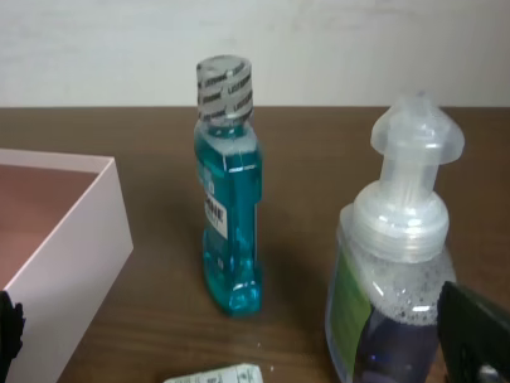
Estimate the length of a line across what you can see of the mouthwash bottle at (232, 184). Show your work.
True span: about 3.6 cm
Edge pixels: (203, 187), (261, 183)
Span in the image = sqrt((261 - 203)^2 + (187 - 183)^2) = 58 px
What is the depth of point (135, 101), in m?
0.653
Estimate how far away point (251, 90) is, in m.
0.233
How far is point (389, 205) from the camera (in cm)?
18.0
